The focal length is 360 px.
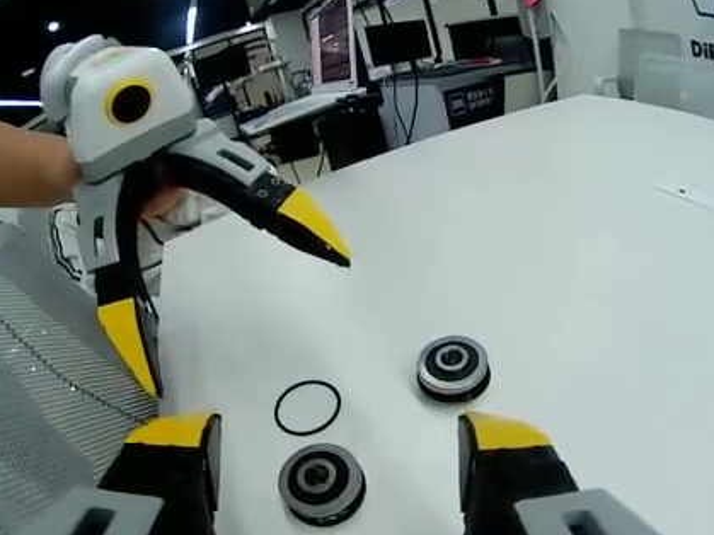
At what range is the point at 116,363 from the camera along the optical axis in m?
0.253

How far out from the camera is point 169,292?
38.4 centimetres

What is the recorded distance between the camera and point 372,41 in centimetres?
217.1

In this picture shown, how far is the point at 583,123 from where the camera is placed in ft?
1.921

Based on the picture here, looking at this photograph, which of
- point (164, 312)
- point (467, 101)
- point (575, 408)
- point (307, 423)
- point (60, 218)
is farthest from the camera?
point (467, 101)

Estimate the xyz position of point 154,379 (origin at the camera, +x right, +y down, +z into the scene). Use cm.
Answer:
(-8.9, 5.1, 13.8)

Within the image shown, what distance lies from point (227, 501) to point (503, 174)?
1.542ft

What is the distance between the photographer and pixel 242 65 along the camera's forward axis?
2.852m

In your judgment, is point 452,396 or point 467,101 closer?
point 452,396

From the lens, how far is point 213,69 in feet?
9.071

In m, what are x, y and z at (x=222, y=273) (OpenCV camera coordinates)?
(-0.153, 0.008, 0.393)

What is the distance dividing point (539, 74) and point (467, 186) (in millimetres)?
2162

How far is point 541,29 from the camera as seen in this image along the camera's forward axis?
1775mm

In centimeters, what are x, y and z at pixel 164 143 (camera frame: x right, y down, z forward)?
(-11.3, -7.3, 18.2)

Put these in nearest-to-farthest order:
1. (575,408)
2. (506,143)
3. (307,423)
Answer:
(575,408) < (307,423) < (506,143)

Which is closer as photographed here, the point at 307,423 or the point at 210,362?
the point at 307,423

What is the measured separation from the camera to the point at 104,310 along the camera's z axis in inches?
5.56

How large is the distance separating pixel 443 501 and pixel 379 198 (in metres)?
0.386

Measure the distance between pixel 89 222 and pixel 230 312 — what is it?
0.594 feet

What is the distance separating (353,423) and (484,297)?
137 mm

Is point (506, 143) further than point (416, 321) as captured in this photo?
Yes

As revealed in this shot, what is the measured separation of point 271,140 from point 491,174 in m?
3.213

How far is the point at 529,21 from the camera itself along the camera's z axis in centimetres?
176.7
